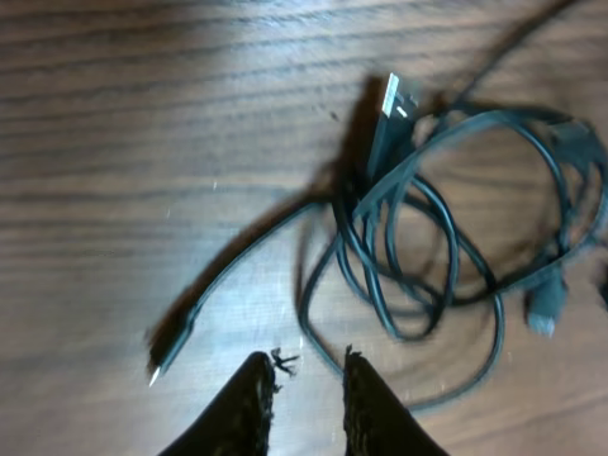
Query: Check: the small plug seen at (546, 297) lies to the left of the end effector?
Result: No
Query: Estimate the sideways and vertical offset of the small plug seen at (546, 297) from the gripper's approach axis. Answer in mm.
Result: Move 121 millimetres right and 52 millimetres down.
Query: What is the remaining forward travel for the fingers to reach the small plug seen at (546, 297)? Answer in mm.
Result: Around 103 millimetres to go.
